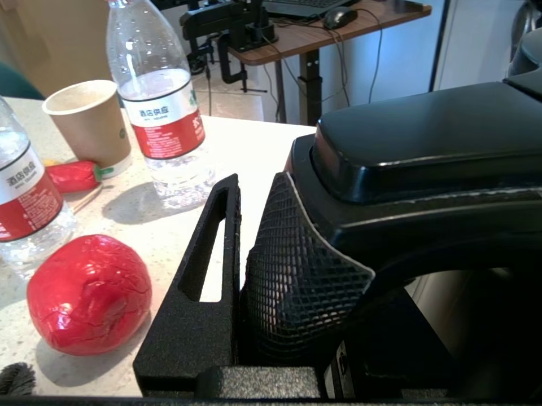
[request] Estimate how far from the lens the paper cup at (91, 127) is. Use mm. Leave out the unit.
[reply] 382
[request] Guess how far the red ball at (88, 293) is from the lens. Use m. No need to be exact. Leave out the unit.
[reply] 0.22
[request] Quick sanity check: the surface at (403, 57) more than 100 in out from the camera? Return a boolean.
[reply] false
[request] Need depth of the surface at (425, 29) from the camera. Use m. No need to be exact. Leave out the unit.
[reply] 1.28
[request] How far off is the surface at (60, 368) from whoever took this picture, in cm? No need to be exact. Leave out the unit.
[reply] 26
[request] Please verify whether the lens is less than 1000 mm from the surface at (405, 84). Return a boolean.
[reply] false
